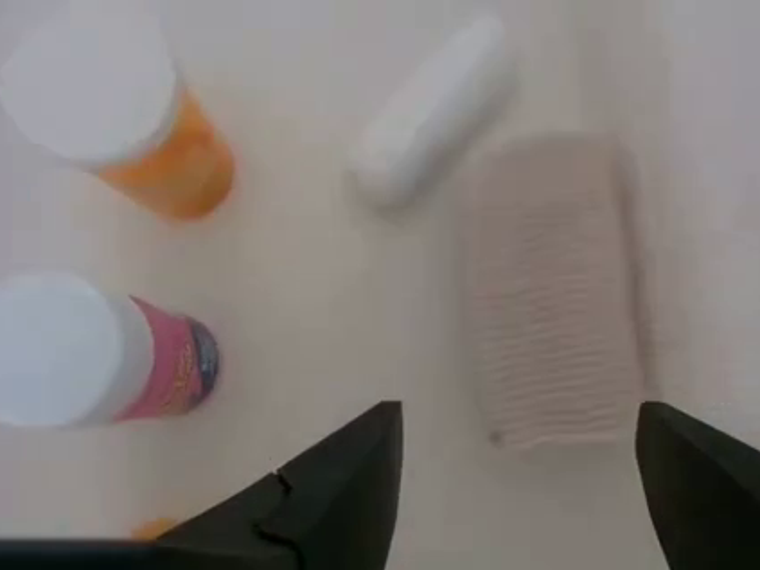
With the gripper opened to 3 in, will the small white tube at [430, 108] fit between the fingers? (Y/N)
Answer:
Y
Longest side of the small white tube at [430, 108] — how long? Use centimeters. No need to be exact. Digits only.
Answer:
8
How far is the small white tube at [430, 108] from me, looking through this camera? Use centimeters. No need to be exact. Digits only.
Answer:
21
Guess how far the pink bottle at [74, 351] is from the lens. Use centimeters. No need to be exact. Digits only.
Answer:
14
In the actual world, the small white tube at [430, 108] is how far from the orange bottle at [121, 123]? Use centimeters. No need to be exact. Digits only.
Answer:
10
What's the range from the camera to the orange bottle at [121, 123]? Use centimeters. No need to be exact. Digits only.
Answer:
16
